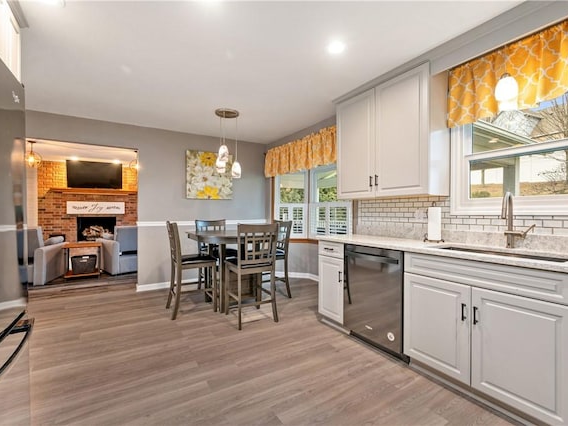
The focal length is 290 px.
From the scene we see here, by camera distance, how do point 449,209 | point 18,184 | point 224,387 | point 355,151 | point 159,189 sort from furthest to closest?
1. point 159,189
2. point 355,151
3. point 449,209
4. point 224,387
5. point 18,184

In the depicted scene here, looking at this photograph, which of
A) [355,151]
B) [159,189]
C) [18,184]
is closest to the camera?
[18,184]

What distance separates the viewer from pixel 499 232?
2128 mm

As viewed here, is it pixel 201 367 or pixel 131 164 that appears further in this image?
pixel 131 164

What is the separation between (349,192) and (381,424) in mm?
2063

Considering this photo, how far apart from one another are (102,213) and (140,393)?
6.76 m

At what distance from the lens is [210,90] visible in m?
3.01

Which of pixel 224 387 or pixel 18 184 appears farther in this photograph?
pixel 224 387

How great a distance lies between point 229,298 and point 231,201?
204 centimetres

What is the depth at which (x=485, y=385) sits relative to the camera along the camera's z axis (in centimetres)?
164

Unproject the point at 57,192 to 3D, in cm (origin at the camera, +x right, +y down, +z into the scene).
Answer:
(-545, -50, 687)

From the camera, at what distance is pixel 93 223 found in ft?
23.9

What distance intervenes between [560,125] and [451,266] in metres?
1.18

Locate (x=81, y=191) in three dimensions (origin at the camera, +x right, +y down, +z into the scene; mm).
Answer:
(-4971, -530, 7002)

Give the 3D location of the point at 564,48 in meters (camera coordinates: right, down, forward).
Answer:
(1.70, -1.00, 1.73)

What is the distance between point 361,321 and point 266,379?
3.14 ft

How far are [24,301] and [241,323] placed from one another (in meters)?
1.85

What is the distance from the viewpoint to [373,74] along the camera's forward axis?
8.70 feet

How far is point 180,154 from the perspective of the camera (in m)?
4.56

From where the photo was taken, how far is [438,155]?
2373 millimetres

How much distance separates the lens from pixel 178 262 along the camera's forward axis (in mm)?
3097

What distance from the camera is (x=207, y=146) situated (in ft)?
15.7

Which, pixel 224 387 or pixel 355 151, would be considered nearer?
pixel 224 387
